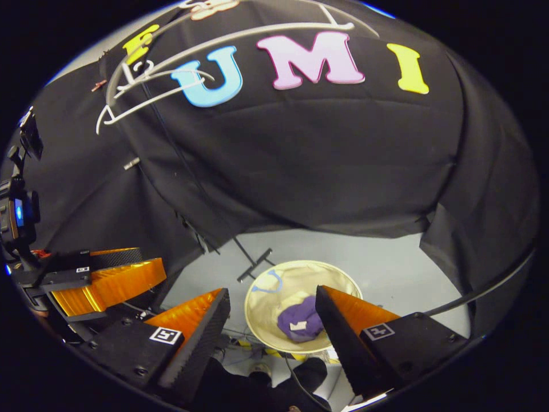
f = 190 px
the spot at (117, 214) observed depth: 82.7 cm
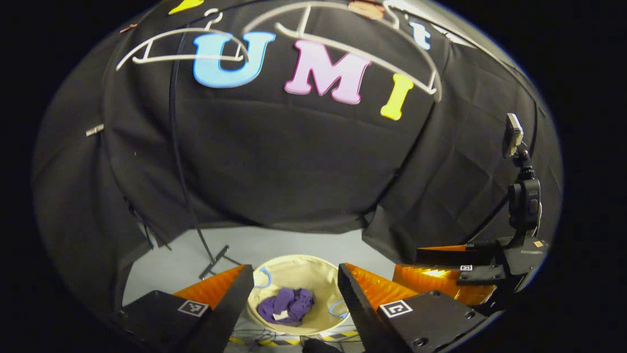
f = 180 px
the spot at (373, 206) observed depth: 138.0 cm
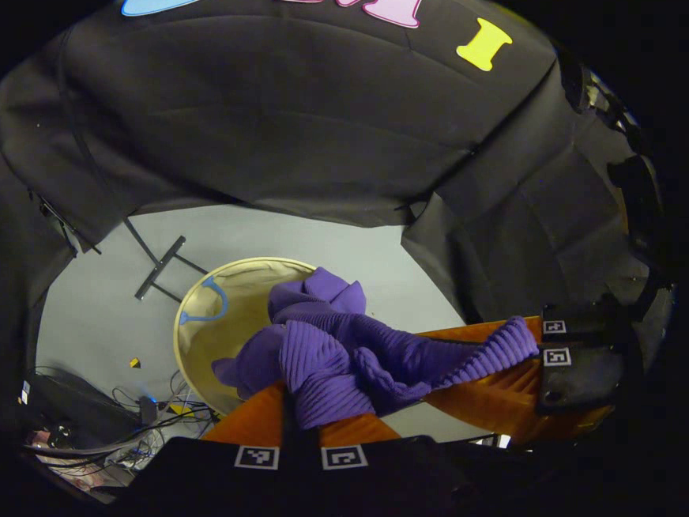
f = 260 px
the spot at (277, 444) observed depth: 6.6 cm
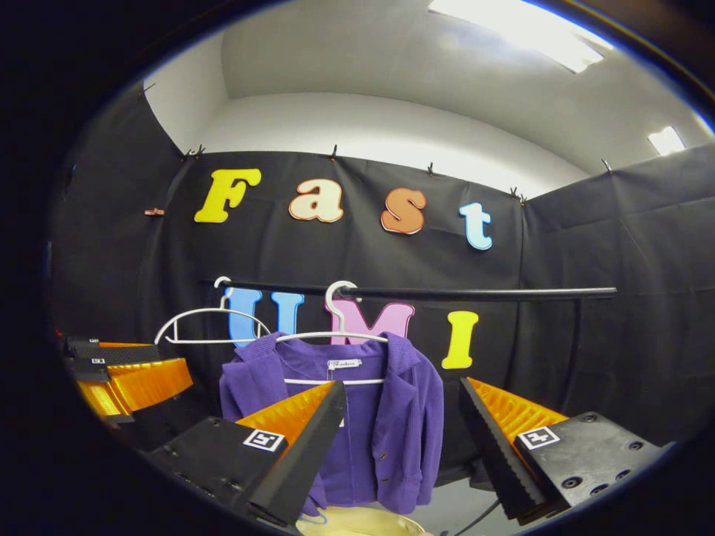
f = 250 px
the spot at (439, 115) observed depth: 165.4 cm
